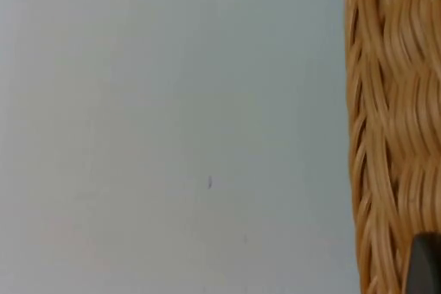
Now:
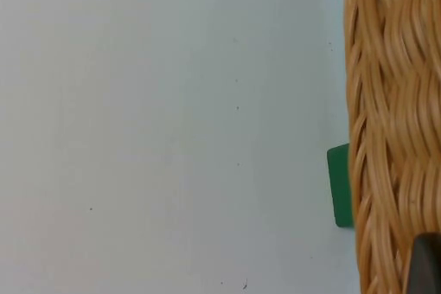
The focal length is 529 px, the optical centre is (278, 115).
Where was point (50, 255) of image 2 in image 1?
out of view
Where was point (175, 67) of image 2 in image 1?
[179, 260]
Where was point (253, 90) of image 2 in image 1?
[269, 280]
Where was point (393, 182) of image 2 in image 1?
moved
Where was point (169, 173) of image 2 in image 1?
out of view
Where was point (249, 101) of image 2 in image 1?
out of view
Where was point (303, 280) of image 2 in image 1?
out of view
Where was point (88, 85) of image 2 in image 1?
[74, 293]
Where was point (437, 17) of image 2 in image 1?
moved
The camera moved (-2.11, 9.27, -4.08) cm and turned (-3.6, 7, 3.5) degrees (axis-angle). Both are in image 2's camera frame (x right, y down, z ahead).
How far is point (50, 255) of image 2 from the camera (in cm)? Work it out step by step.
Match in image 1: out of view, so can't triangulate
Estimated depth ≈ 25.6 cm
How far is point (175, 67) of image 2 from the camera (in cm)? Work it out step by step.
Match in image 1: (179, 260)
Lens distortion: small
Without the rotation = (179, 260) rotated by (3.6, -7, -3.5) degrees = (121, 236)
Disparity in y = 236 - 67 = 169 px
Pixels from centre = 236 - 115 = 121 px
Depth = (focal length · move down - pixels from centre · move ahead) / disparity = (529 · 9.27 - 121 · (-4.08)) / 169 = (4903.83 - (-493.68)) / 169 = 5397.51 / 169 = 31.9 cm
